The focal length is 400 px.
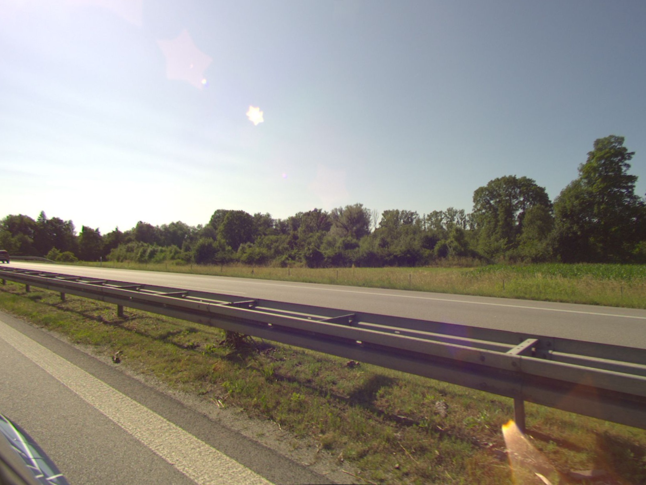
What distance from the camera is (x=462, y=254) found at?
180ft

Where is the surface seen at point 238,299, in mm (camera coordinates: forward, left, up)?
(12985, 2687, -1756)

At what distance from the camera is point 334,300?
42.1 feet

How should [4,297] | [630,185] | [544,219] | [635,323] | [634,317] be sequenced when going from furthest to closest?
[544,219] > [630,185] > [4,297] > [634,317] > [635,323]

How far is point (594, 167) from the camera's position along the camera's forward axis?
48338 millimetres

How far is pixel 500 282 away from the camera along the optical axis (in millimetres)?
21002

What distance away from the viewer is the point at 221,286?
18549mm

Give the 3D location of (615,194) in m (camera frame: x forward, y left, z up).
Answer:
(47.04, -35.34, 5.65)

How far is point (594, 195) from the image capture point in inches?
1908

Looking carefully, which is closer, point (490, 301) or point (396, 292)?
point (490, 301)

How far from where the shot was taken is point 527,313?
33.2 ft

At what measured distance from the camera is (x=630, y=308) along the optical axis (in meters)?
11.6

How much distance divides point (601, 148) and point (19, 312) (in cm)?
5932

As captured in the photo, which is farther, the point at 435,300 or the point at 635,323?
the point at 435,300

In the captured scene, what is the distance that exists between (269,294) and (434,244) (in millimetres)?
48146

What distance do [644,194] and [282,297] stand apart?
54.0 meters

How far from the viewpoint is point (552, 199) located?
53.1 meters

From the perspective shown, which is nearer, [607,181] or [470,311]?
[470,311]

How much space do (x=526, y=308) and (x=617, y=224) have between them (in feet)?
161

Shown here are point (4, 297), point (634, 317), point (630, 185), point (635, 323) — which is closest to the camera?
point (635, 323)

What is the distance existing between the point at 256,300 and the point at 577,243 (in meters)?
50.5

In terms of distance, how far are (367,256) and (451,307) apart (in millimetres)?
49123

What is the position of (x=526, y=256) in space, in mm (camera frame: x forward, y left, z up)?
(52306, -27063, -1870)
